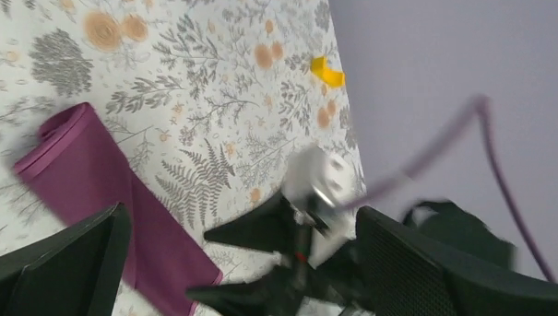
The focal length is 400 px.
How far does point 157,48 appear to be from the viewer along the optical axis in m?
0.446

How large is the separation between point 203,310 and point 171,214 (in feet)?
0.426

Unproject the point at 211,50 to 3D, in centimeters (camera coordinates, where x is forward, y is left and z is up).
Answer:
(51.7, 9.0, 14.2)

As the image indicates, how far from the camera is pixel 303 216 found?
0.854 feet

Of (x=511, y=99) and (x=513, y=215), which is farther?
(x=513, y=215)

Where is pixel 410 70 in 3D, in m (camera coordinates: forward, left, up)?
(0.785, -0.251, 0.168)

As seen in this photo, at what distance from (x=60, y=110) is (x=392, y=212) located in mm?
738

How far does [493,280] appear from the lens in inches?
3.07

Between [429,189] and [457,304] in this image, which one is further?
[429,189]

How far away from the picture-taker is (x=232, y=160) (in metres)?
0.534

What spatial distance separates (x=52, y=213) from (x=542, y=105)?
0.742 m

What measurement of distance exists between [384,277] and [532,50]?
0.702 metres

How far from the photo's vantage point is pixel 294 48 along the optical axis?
672 mm

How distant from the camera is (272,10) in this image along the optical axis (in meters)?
0.631

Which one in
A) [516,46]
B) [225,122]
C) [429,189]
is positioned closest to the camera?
[225,122]

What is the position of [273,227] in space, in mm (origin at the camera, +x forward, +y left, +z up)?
(360, 6, -63)

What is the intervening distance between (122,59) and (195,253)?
0.760 feet

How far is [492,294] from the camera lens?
0.069m

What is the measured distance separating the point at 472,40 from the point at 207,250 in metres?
0.578

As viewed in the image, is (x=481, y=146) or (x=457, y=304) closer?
(x=457, y=304)

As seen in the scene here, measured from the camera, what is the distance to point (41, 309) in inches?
3.20

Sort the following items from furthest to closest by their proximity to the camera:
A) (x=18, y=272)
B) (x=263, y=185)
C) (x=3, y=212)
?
(x=263, y=185)
(x=3, y=212)
(x=18, y=272)

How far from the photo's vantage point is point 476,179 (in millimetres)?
785
